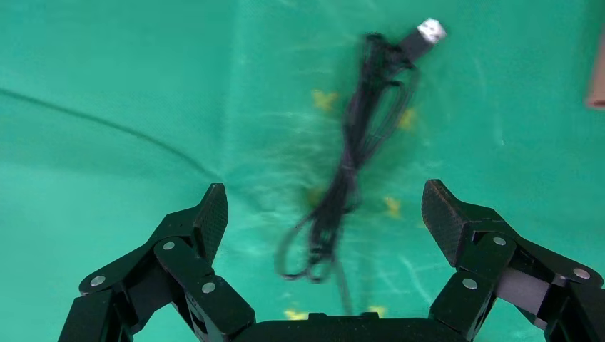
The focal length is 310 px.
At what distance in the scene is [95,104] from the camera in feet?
0.529

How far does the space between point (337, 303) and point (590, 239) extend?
0.214 m

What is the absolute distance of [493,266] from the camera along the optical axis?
8.7 centimetres

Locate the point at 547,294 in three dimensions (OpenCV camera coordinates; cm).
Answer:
(7.1, 3.5, 9.0)

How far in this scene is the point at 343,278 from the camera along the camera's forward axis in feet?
0.689

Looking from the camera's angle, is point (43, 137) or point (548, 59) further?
point (548, 59)

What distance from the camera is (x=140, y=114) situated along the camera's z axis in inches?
6.55

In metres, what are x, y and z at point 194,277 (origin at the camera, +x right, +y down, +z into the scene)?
(-0.030, 0.028, 0.085)

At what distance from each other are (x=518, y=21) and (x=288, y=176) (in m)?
0.181

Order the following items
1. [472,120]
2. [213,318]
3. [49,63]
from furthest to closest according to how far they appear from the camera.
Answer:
[472,120] > [49,63] > [213,318]

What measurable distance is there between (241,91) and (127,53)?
6.0 cm

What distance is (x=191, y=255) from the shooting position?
9.3 cm

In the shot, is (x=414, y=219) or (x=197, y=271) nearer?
(x=197, y=271)

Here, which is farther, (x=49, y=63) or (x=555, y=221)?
(x=555, y=221)

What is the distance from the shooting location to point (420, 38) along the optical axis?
0.599ft

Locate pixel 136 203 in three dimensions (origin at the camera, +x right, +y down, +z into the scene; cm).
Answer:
(-9.5, 1.6, 17.4)

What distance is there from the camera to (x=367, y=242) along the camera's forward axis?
0.209 meters

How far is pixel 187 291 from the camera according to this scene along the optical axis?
0.081 m

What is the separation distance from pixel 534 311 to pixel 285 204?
0.130 metres

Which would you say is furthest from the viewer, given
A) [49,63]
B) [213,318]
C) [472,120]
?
[472,120]

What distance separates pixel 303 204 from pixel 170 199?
3.08 inches

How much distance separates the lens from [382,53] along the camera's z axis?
18.1 centimetres

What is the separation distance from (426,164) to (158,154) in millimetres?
166
